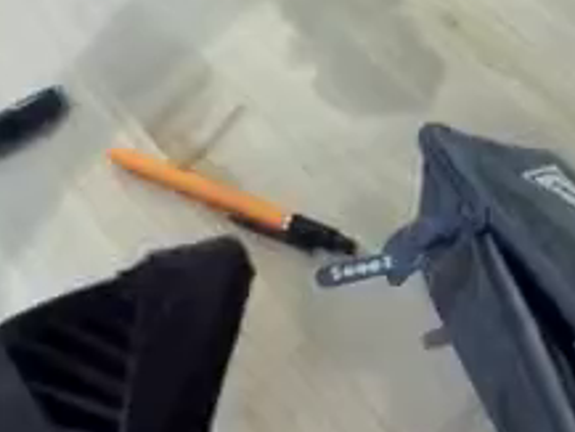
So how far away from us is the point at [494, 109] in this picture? 43.4 cm
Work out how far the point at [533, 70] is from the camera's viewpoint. 43.3 cm
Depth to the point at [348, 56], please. 47.8 cm
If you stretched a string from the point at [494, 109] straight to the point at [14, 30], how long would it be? 28.8 cm
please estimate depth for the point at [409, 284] 42.1 cm
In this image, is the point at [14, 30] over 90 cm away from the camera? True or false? False
